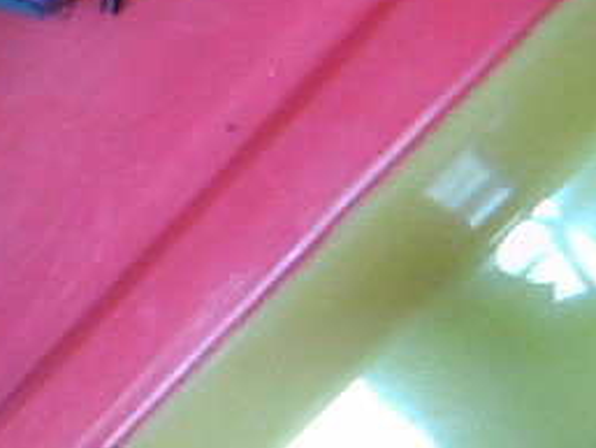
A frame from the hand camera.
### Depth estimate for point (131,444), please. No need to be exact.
Somewhere near 15 cm.

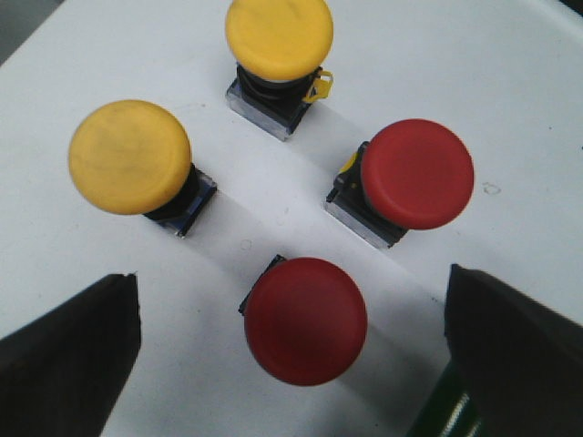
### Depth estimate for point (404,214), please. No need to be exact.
Somewhere near 15 cm.

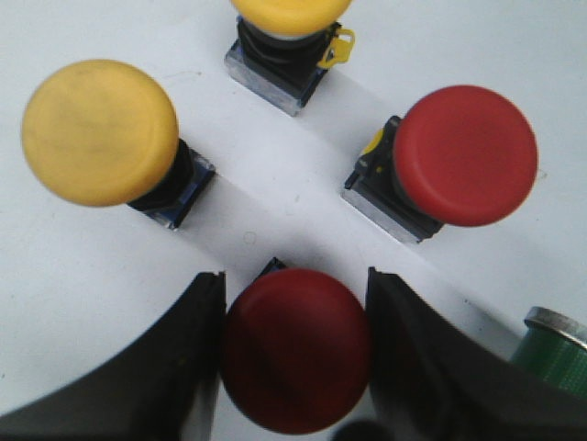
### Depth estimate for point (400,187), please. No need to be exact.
Somewhere near 14 cm.

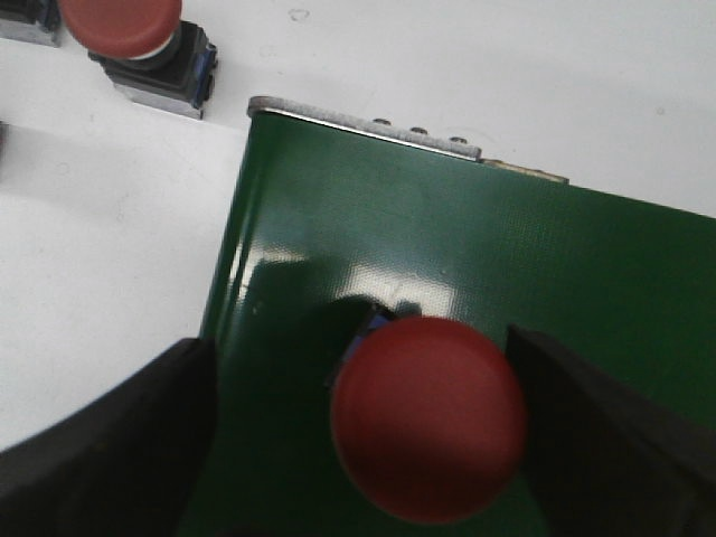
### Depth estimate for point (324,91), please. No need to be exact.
Somewhere near 26 cm.

